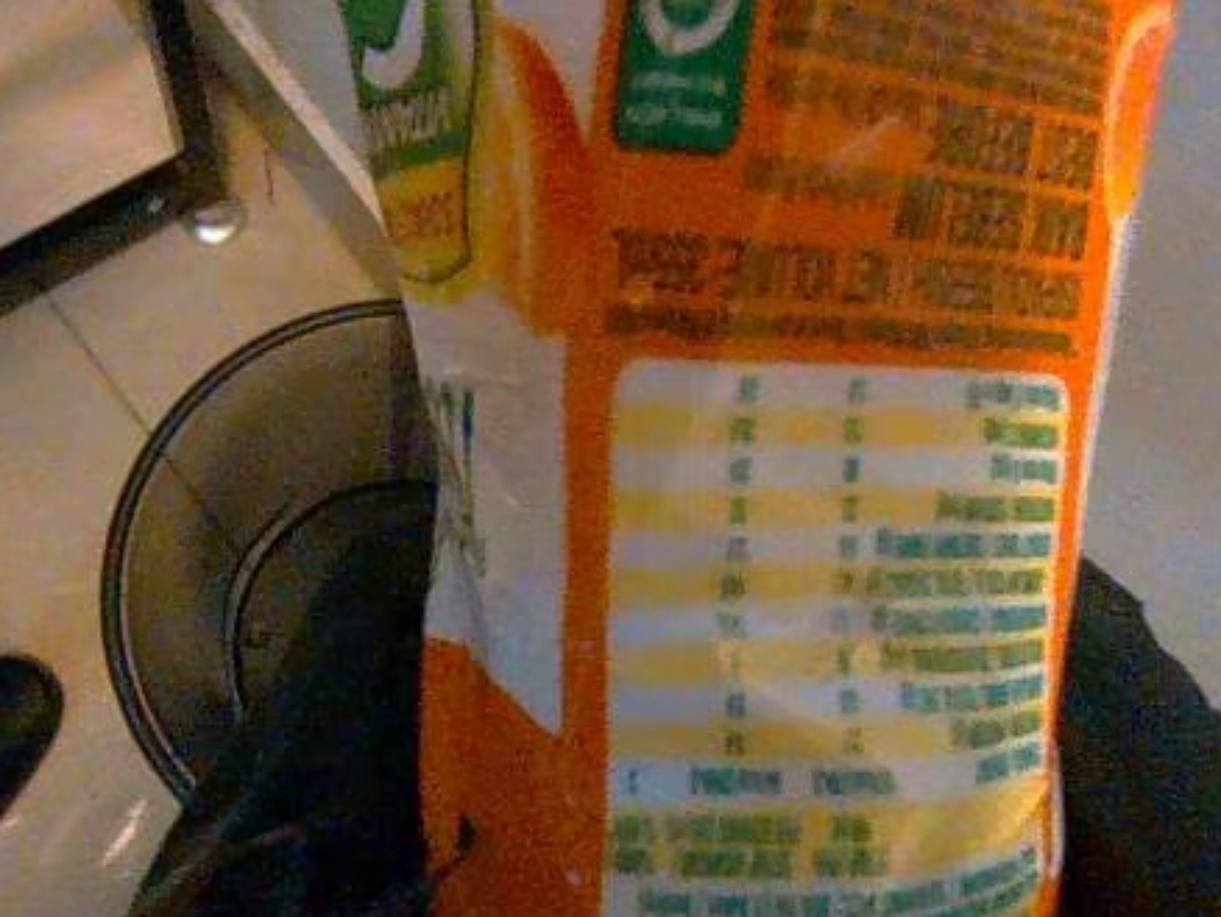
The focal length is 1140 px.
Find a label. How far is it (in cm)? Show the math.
Location: (837, 530)
Endpoints: (613, 682), (1047, 697)
Apparent size = √((1047 − 613)² + (697 − 682)²) = 434 px
True size ≈ 2.4 cm
Depth = focal length × true size ÷ apparent size = 1140 × 2.4 ÷ 434 = 6.3 cm
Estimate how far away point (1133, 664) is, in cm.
7.0
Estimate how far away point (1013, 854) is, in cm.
6.1
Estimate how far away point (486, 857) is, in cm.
6.1
